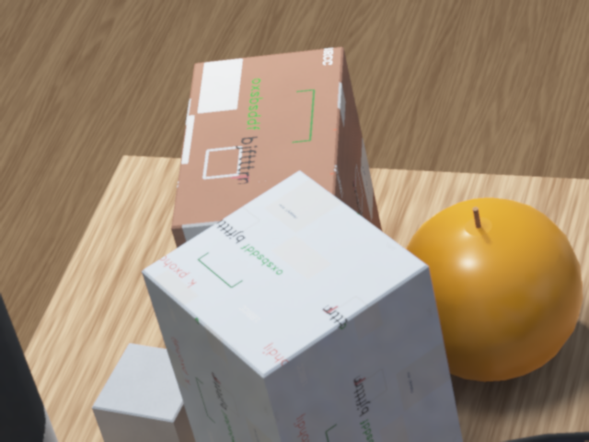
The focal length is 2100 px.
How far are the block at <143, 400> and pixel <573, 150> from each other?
The distance is about 1.20 metres.
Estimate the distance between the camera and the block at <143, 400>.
The camera is 0.90 metres from the block at <143, 400>.
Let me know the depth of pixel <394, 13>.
Pixel <394, 13> sits about 2.26 metres away.
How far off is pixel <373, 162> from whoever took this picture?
Looks like 2.08 metres.
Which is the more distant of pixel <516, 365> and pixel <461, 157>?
pixel <461, 157>
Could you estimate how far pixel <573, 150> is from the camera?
Roughly 2.04 metres from the viewpoint.
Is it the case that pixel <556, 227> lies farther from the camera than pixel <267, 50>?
no
